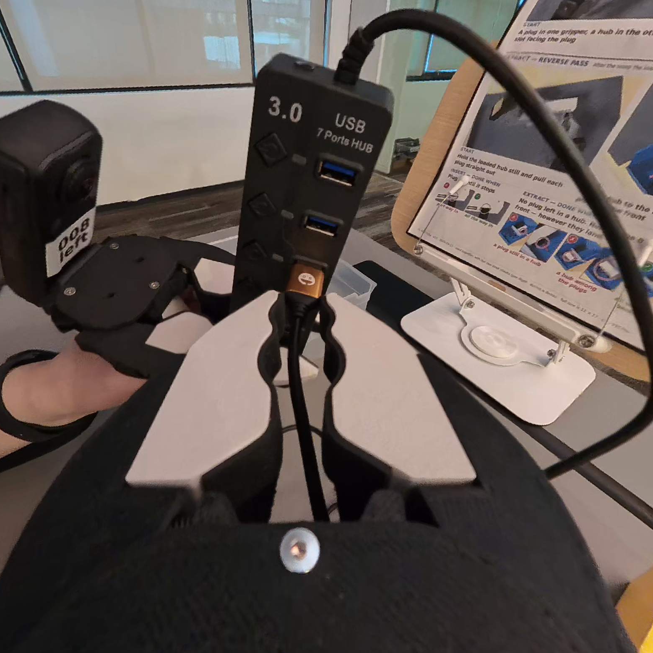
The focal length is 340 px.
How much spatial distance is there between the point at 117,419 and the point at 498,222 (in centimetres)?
39.8

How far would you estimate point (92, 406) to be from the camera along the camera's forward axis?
212mm

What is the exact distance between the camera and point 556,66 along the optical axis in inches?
12.75

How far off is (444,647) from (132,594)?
4.1 cm

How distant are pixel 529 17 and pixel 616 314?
0.302 m

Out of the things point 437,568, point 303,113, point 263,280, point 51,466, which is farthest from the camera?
point 51,466

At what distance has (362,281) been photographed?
1.433 ft

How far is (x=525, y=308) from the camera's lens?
1.125 ft

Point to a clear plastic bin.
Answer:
(351, 282)

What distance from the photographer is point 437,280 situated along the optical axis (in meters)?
0.634

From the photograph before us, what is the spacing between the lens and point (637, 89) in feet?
0.949

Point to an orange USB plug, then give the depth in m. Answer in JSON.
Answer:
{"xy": [305, 280], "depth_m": 0.141}

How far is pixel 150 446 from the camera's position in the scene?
0.068 meters

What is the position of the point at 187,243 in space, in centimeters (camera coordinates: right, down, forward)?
(-9.3, -5.6, 21.6)

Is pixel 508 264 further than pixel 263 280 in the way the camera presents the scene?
Yes

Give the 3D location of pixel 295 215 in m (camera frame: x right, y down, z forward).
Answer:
(-0.013, -0.045, 0.132)

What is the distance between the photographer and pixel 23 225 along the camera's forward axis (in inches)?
5.39

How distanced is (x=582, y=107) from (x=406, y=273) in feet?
1.158

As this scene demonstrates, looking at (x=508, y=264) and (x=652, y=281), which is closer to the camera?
(x=652, y=281)
